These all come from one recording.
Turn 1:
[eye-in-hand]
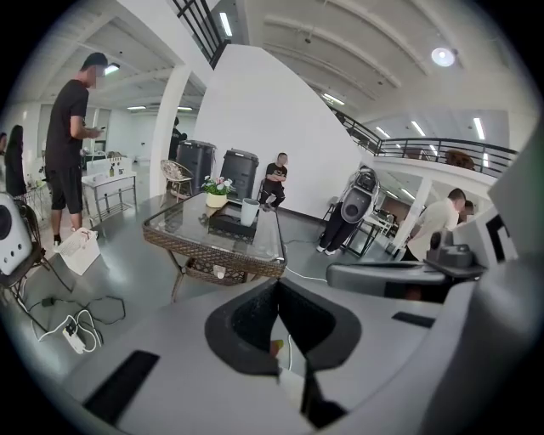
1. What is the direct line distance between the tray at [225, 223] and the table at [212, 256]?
0.17 m
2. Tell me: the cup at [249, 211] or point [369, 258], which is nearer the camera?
the cup at [249, 211]
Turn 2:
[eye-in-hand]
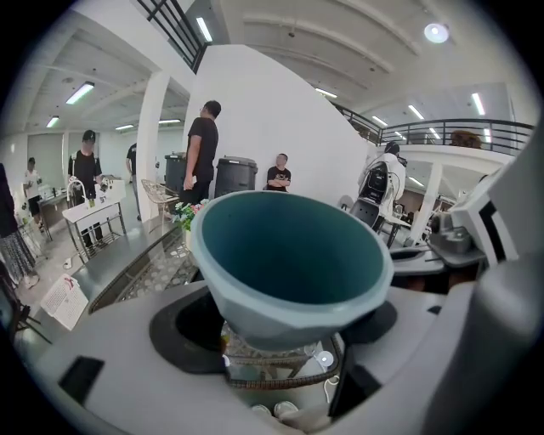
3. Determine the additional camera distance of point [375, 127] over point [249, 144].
1.48 m
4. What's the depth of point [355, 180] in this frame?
2.64 m
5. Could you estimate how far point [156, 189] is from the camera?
1.17 m
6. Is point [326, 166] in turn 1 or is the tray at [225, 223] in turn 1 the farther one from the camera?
point [326, 166] in turn 1
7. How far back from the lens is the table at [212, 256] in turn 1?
0.43 m
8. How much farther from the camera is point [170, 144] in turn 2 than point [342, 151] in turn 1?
0.46 m
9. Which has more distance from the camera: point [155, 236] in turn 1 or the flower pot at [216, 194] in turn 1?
the flower pot at [216, 194] in turn 1
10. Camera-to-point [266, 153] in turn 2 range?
2.28 m
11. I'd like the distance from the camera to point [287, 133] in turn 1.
2.45 m
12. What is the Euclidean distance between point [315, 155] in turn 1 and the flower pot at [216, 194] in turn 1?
2.67 m
